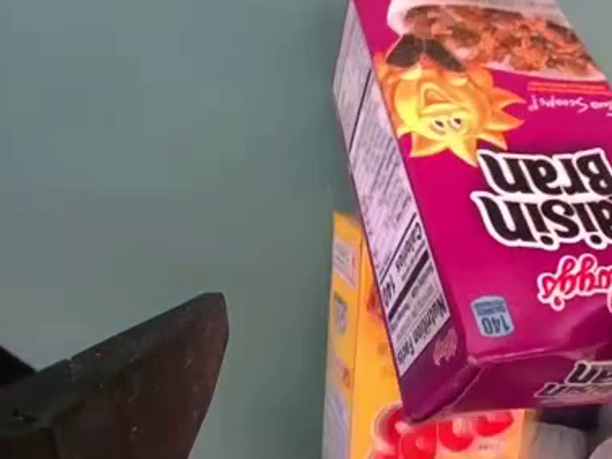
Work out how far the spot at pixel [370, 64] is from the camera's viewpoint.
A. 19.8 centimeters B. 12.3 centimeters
B
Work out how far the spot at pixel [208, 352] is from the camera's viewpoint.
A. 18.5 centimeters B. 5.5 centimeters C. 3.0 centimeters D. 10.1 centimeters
D
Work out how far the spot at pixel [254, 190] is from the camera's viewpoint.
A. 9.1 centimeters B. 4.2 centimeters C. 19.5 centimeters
C
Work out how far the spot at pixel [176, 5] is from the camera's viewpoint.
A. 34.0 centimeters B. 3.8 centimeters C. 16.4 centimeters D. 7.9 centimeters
C
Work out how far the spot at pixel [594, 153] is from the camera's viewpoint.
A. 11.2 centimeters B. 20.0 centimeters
A
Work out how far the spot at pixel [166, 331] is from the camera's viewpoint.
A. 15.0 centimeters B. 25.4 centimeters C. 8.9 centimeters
C
